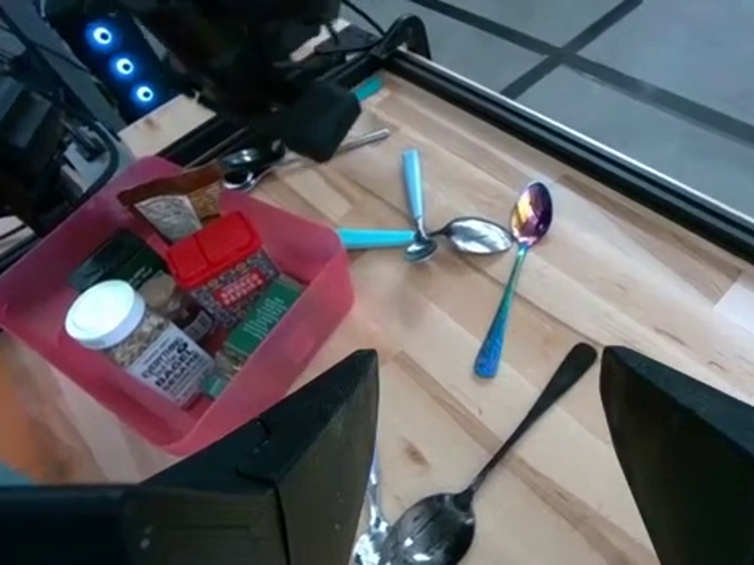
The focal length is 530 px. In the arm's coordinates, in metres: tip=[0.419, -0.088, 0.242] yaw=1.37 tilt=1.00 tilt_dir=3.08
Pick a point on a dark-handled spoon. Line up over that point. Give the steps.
Dark-handled spoon: pixel (430, 535)
Where the gripper would land: (559, 562)
Error right in the image ≈ -0.073 m
Error up in the image ≈ 0.014 m
Image right, in the arm's axes = (cos(yaw), sin(yaw)) = (cos(1.37), sin(1.37)) = (0.199, 0.980)
Image up, in the arm's axes = (-sin(yaw), cos(yaw)) = (-0.980, 0.199)
Move = error right × image right + error up × image up = -0.073 × (0.199, 0.980) + 0.014 × (-0.980, 0.199) = (-0.028, -0.069) m
Goal = tip + move = (0.419, -0.088) + (-0.028, -0.069) = (0.391, -0.157) m
Distance to move = √((-0.028)² + (-0.069)²) = 0.074 m
Already lined up (within 0.02 m)? 0.074 ≥ 0.02, so no
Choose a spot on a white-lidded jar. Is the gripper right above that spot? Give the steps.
White-lidded jar: pixel (118, 328)
Where the gripper would land: (559, 562)
Error right in the image ≈ -0.248 m
Error up in the image ≈ 0.118 m
Image right, in the arm's axes = (cos(yaw), sin(yaw)) = (cos(1.37), sin(1.37)) = (0.199, 0.980)
Image up, in the arm's axes = (-sin(yaw), cos(yaw)) = (-0.980, 0.199)
Move = error right × image right + error up × image up = -0.248 × (0.199, 0.980) + 0.118 × (-0.980, 0.199) = (-0.165, -0.220) m
Goal = tip + move = (0.419, -0.088) + (-0.165, -0.220) = (0.254, -0.308) m
Distance to move = √((-0.165)² + (-0.220)²) = 0.275 m
Lined up (within 0.02 m)? 0.275 ≥ 0.02, so no
